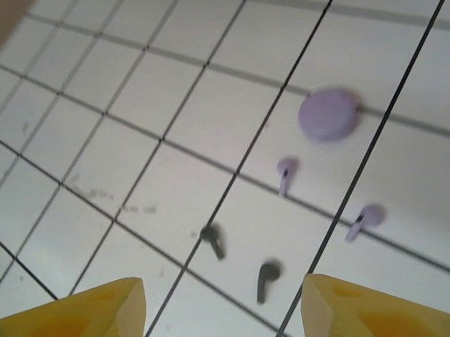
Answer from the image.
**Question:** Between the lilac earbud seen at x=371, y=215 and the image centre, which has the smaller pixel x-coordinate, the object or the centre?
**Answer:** The centre

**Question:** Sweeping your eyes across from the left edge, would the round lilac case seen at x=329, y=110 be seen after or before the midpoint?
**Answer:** After

